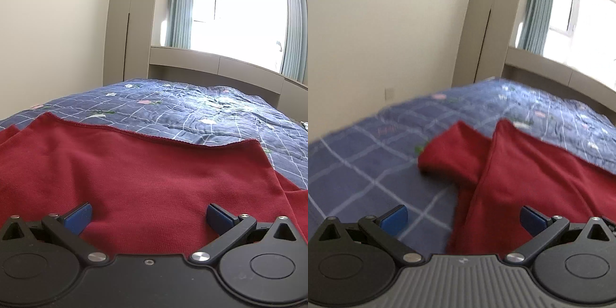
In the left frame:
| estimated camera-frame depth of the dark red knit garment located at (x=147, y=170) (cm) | 21.0 |
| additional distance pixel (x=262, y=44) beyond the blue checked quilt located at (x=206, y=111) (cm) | 99.9 |
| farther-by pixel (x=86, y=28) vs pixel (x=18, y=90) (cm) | 39.0 |
